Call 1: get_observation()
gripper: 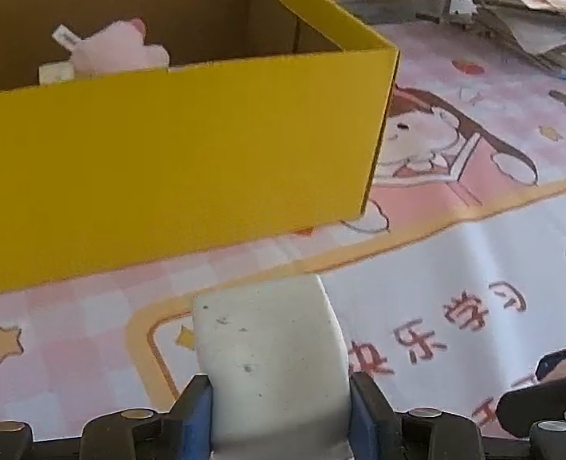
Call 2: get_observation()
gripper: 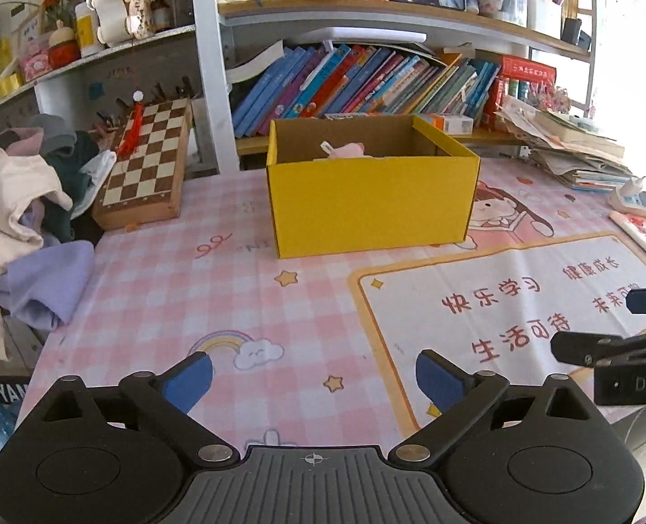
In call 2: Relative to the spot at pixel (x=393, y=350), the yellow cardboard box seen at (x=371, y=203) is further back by 8 cm.
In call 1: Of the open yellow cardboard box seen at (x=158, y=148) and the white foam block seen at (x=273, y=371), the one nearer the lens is the white foam block.
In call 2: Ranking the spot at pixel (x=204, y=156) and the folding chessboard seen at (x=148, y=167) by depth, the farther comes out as the spot at pixel (x=204, y=156).
